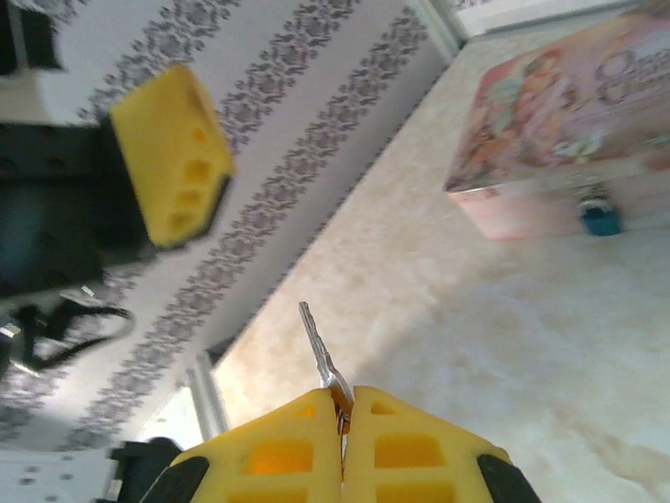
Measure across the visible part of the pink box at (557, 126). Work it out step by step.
True size ≈ 18.9 cm
Endpoints: (557, 41), (557, 234)
Size in the image = 234 - 41 = 193 px
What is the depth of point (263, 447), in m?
0.071
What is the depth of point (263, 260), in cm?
74.4
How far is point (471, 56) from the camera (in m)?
0.675
